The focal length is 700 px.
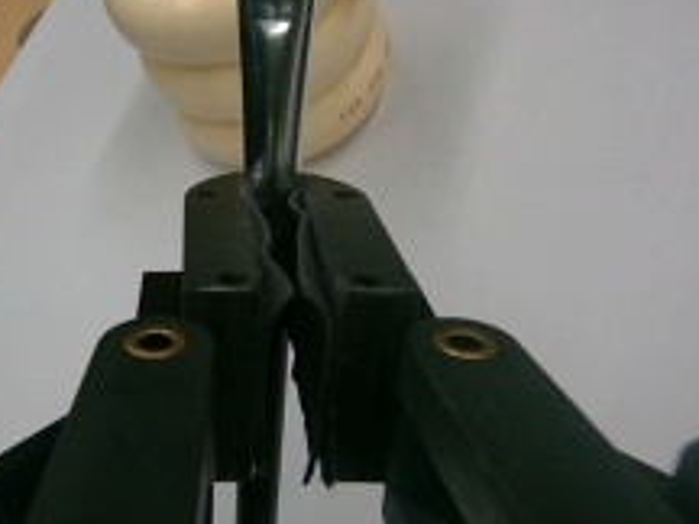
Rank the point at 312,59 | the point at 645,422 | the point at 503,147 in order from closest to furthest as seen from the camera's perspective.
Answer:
the point at 645,422
the point at 312,59
the point at 503,147

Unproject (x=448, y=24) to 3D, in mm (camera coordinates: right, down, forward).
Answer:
(44, -112, 344)

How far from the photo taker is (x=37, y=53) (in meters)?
0.413

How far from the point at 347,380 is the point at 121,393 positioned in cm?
3.0

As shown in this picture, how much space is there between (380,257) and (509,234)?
199mm

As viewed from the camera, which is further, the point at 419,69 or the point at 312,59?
the point at 419,69

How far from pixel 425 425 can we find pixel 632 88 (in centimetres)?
26.5

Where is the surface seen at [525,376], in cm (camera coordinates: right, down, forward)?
(1.7, 1.2, 7.5)

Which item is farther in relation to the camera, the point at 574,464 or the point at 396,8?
the point at 396,8

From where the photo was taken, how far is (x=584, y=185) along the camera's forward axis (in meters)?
0.285

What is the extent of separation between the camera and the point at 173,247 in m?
0.313

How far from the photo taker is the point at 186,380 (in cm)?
6.8

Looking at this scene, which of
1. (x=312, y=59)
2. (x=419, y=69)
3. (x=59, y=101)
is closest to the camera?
(x=312, y=59)

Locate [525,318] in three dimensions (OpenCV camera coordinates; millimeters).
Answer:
(60, 20, 263)

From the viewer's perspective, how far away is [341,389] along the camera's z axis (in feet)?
0.282

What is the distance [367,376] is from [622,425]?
0.584 ft

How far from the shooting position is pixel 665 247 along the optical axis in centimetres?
26.7

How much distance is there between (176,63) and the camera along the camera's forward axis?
260 millimetres

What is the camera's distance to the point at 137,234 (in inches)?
12.64

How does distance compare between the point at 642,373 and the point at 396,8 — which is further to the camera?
the point at 396,8

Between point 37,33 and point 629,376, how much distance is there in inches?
15.18

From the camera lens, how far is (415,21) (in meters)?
0.350

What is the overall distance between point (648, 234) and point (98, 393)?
0.797 ft
